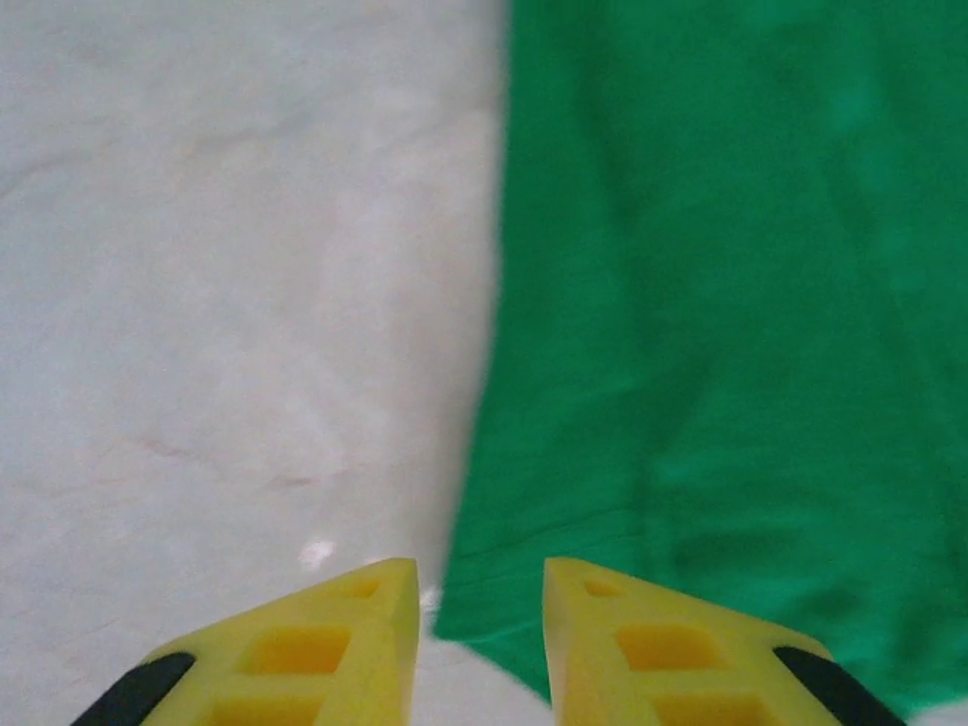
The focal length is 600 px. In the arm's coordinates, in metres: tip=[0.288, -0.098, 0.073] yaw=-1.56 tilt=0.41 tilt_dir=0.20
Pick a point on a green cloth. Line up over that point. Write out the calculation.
Green cloth: at (723, 416)
Where the gripper would land: (495, 498)
Offset right in the image ≈ 0.053 m
Offset up in the image ≈ 0.021 m
Image right, in the arm's axes = (cos(yaw), sin(yaw)) = (cos(-1.56), sin(-1.56)) = (0.011, -1.000)
Image up, in the arm's axes = (-sin(yaw), cos(yaw)) = (1.000, 0.011)
Move = offset right × image right + offset up × image up = 0.053 × (0.011, -1.000) + 0.021 × (1.000, 0.011) = (0.022, -0.053) m
New position = tip + move = (0.288, -0.098) + (0.022, -0.053) = (0.310, -0.151) m
Distance to move = √(0.022² + (-0.053)²) = 0.057 m
Lined up to begin with (within 0.02 m)? 0.057 ≥ 0.02, so no
